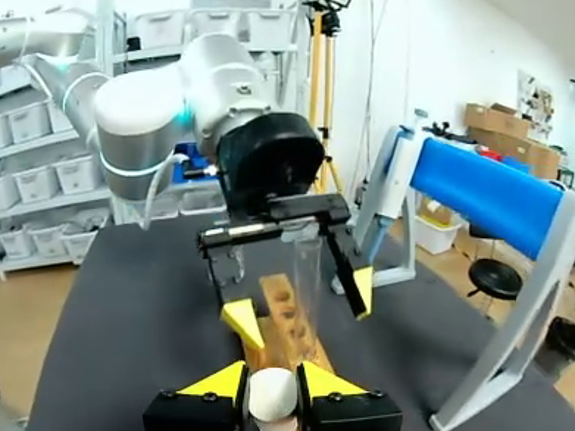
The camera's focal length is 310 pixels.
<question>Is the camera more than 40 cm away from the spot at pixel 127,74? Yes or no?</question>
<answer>no</answer>
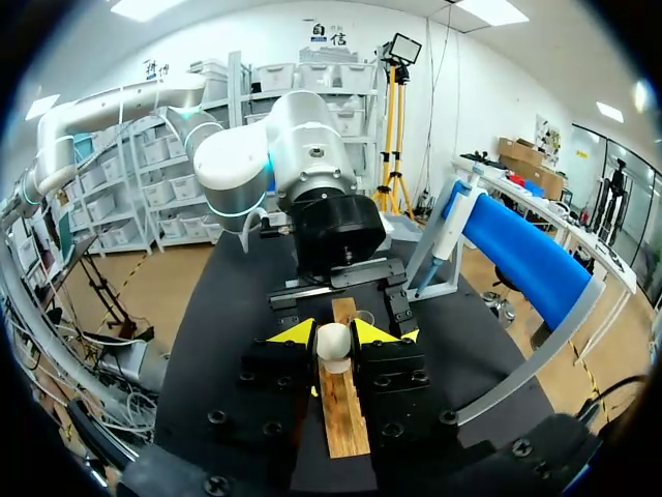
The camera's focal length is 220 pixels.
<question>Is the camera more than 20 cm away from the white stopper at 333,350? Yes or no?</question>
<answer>no</answer>
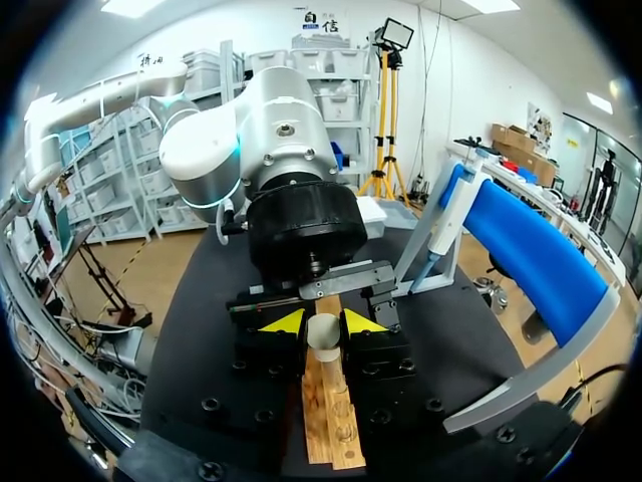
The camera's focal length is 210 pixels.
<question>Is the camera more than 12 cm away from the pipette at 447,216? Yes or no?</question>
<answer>yes</answer>
